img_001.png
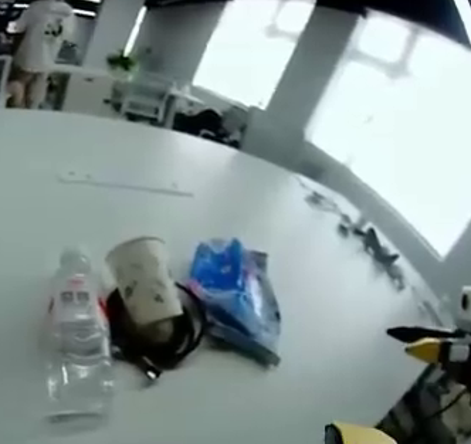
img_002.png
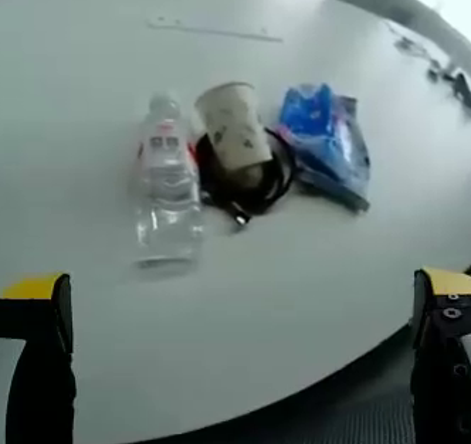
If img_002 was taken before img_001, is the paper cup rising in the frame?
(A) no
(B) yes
A
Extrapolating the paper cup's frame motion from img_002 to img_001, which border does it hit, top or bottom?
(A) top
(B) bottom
B
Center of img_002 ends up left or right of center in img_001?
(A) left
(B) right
A
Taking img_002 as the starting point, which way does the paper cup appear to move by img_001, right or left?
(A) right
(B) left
B
